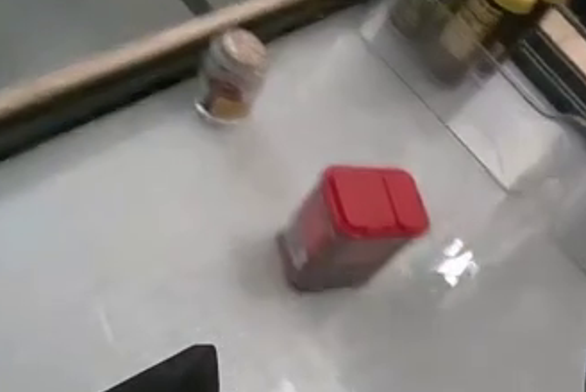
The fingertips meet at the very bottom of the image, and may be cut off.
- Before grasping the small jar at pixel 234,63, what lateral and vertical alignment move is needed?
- Just 3.5in to the left and 2.2in up.
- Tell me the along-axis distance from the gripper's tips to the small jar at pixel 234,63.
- 12.0in along the approach axis.
